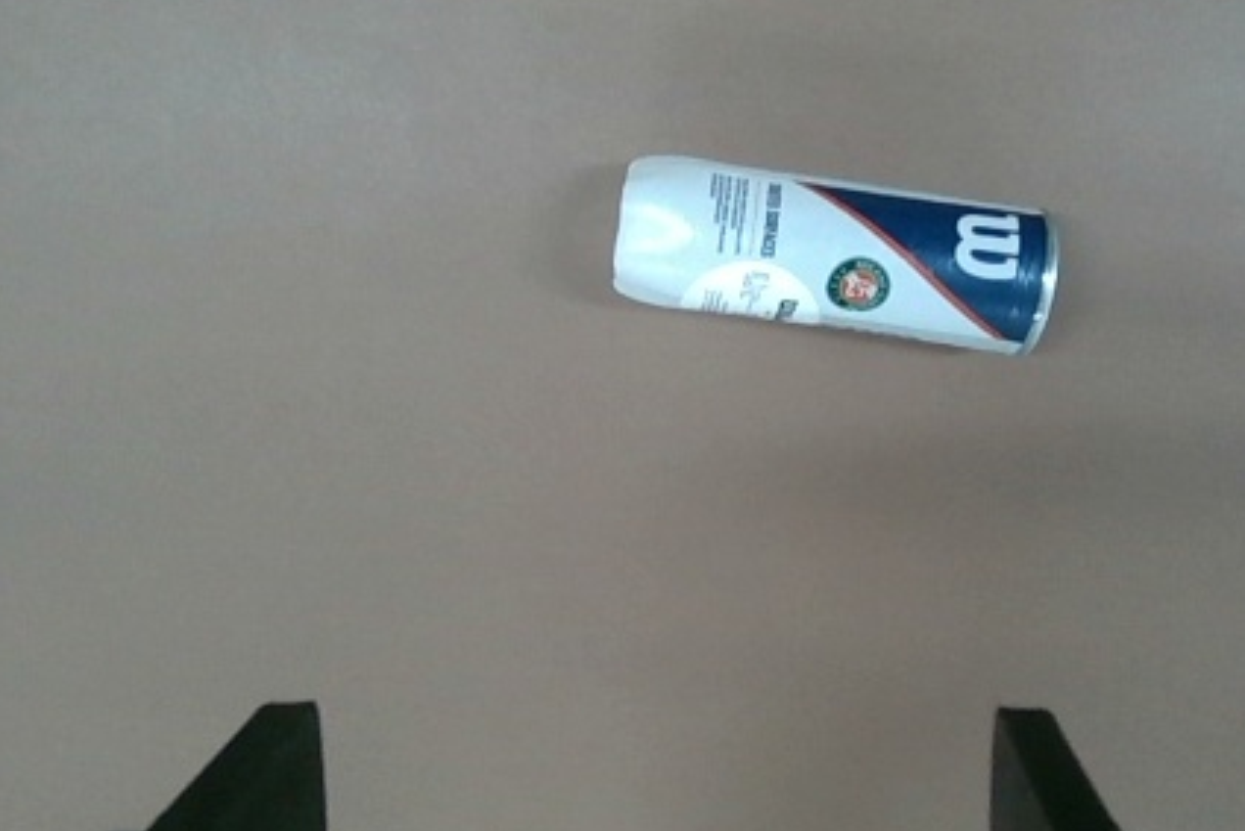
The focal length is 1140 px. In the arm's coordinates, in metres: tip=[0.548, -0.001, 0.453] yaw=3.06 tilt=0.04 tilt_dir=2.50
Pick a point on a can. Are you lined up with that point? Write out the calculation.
Can: pixel (735, 242)
Where the gripper would land: (684, 368)
Offset right in the picture ≈ 0.026 m
Offset up in the picture ≈ 0.069 m
Picture right, in the arm's axes = (cos(yaw), sin(yaw)) = (cos(3.06), sin(3.06)) = (-0.997, 0.082)
Picture up, in the arm's axes = (-sin(yaw), cos(yaw)) = (-0.082, -0.997)
Move = offset right × picture right + offset up × picture up = 0.026 × (-0.997, 0.082) + 0.069 × (-0.082, -0.997) = (-0.032, -0.067) m
Goal = tip + move = (0.548, -0.001) + (-0.032, -0.067) = (0.516, -0.068) m
Length of the move = √((-0.032)² + (-0.067)²) = 0.074 m
Lined up (within 0.02 m)? 0.074 ≥ 0.02, so no
